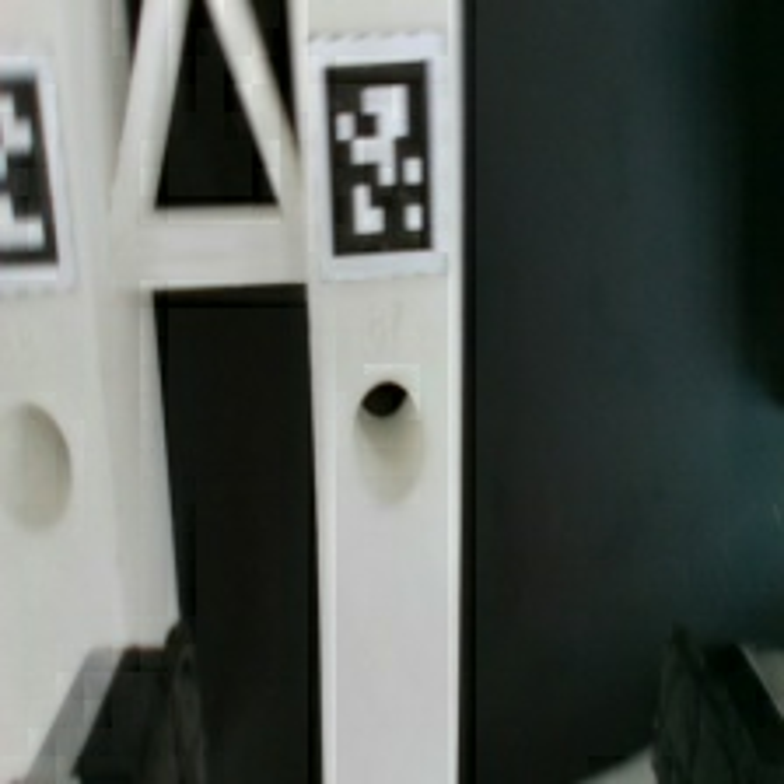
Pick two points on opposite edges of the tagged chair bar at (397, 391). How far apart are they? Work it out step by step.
Actual size ≈ 2.9 cm
Edge pixels: (320, 391), (460, 391)
Size in pixels = 460 - 320 = 140 px
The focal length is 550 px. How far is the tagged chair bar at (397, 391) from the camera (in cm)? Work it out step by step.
Distance = focal length × actual size / size in pixels = 550 × 2.9 / 140 = 11.4 cm
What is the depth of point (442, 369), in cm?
11.4
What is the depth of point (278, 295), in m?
0.139
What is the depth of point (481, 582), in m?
0.155
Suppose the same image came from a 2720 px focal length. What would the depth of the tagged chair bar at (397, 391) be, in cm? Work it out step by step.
Distance = focal length × actual size / size in pixels = 2720 × 2.9 / 140 = 56.3 cm
